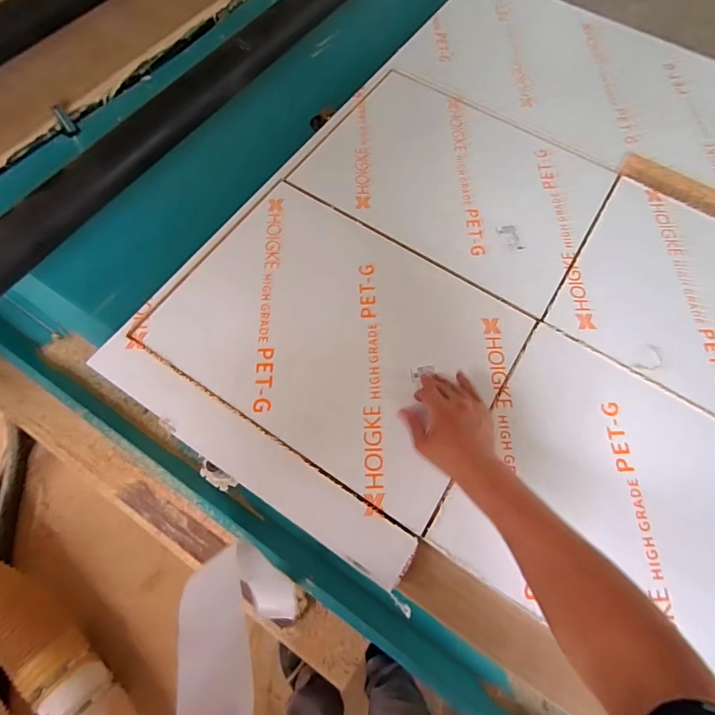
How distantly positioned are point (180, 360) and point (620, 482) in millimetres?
602

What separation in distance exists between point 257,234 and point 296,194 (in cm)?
10.1

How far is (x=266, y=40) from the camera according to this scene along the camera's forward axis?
0.695 m

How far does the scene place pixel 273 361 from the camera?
55.8 cm

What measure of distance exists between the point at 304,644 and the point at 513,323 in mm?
741

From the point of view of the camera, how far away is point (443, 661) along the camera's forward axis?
1.860 ft

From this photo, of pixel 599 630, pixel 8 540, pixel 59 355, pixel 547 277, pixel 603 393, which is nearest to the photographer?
pixel 599 630

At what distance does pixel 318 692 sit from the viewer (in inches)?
37.85

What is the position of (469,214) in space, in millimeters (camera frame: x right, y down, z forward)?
(184, -236, 662)

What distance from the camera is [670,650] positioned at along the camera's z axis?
0.942 feet

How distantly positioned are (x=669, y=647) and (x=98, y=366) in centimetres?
65.7

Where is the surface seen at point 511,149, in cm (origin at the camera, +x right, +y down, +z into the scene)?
(27.4, -37.1, 71.6)

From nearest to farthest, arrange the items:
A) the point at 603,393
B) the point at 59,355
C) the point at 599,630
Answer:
the point at 599,630, the point at 603,393, the point at 59,355

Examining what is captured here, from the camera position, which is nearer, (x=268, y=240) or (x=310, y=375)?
(x=310, y=375)

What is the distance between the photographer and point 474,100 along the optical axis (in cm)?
76.9

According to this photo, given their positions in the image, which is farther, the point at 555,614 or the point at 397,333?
the point at 397,333

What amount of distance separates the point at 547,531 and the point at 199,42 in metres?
1.127

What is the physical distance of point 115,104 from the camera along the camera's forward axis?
0.803 meters

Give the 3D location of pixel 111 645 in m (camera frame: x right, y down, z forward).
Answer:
(-0.704, 0.824, 1.147)

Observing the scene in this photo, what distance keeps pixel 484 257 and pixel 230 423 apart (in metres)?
0.452

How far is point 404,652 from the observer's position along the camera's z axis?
572 millimetres

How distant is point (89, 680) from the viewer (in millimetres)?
1001

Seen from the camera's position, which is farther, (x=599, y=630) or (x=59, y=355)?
(x=59, y=355)
